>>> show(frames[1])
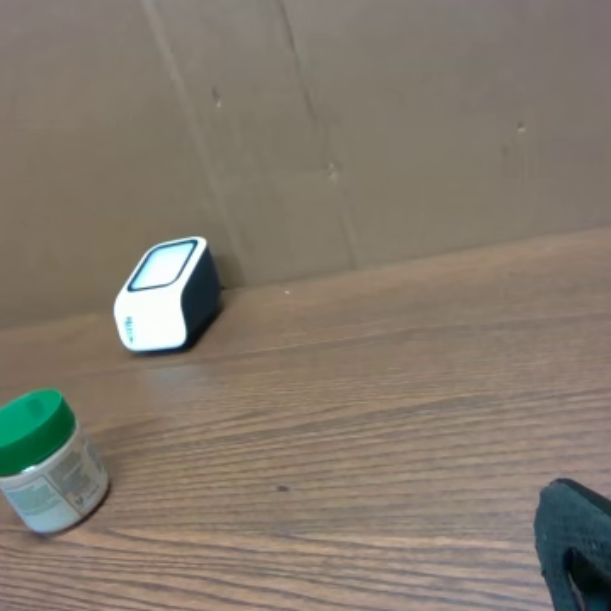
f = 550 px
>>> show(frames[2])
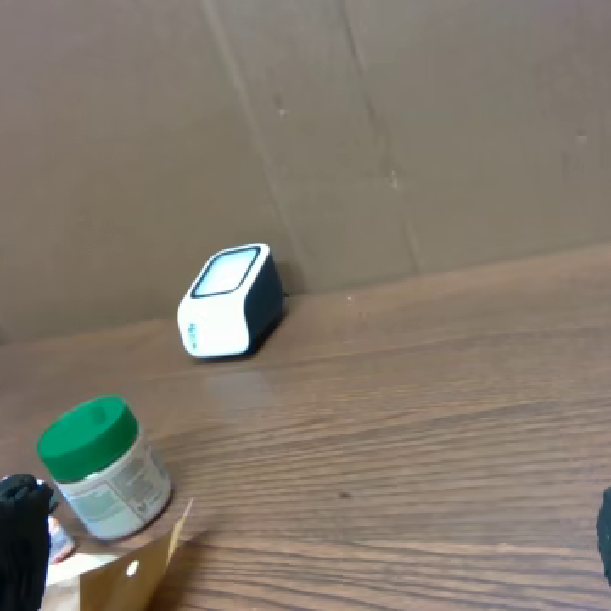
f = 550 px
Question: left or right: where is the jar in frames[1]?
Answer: Left

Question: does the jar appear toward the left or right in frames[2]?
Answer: Left

